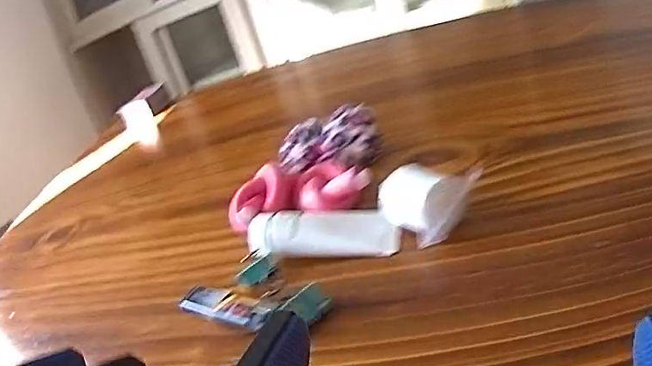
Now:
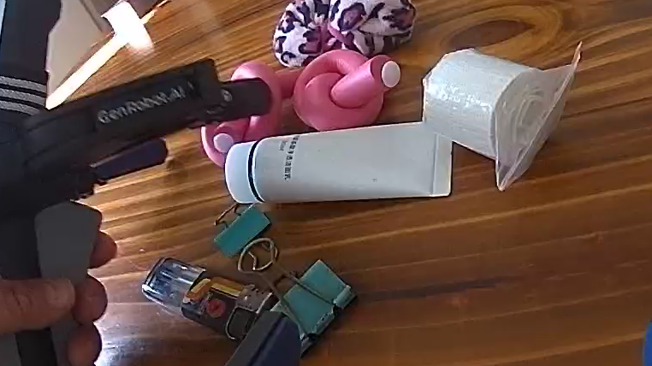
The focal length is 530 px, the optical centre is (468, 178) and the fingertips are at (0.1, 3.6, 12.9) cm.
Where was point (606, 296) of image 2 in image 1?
[483, 304]
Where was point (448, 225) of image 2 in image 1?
[393, 269]
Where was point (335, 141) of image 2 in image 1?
[323, 220]
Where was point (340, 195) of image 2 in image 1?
[325, 253]
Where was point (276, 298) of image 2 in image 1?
[283, 305]
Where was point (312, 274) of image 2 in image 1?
[307, 290]
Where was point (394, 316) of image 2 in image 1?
[356, 316]
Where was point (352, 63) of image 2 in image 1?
[337, 171]
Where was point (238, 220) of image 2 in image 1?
[255, 263]
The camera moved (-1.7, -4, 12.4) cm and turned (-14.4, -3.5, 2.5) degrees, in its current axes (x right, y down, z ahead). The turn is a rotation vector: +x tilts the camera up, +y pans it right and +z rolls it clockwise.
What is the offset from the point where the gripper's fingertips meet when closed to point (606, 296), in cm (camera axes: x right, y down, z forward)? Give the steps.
In image 1: (483, 304)
Lens distortion: small
Corrected for the turn = (483, 304) rotated by (14.4, 3.5, -2.5) degrees = (517, 167)
Shift in y = 167 - 296 = -129 px
Pixels from centre = 167 - 178 = -11 px
Depth = (focal length × move down - pixels from centre × move ahead) / shift = (530 × (-4) - (-11) × 12.4) / (-129) = (-2120 - (-136.4)) / (-129) = -1983.6 / (-129) = 15.4 cm
Right of the camera ≈ 4.2 cm
Down from the camera ≈ 3.5 cm
Offset = (right, down, depth) - fingertips = (4.2, 3.5, 15.4) - (0.1, 3.6, 12.9) = (4.1, -0.1, 2.5) cm
Between the fingers? no
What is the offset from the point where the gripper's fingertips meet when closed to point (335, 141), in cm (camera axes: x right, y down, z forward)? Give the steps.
In image 1: (323, 220)
Lens distortion: small
Corrected for the turn = (323, 220) rotated by (14.4, 3.5, -2.5) degrees = (355, 92)
Shift in y = 92 - 141 = -49 px
Pixels from centre = 92 - 178 = -86 px
Depth = (focal length × move down - pixels from centre × move ahead) / shift = (530 × (-4) - (-86) × 12.4) / (-49) = (-2120 - (-1066.4)) / (-49) = -1053.6 / (-49) = 21.5 cm
Right of the camera = (x - centre x) × depth / focal length = (335 - 468) × 21.5 / 530 = -5.4 cm
Down from the camera = (y - centre y) × depth / focal length = (141 - 178) × 21.5 / 530 = -1.5 cm
Offset = (right, down, depth) - fingertips = (-5.4, -1.5, 21.5) - (0.1, 3.6, 12.9) = (-5.5, -5.1, 8.6) cm
Between the fingers? no
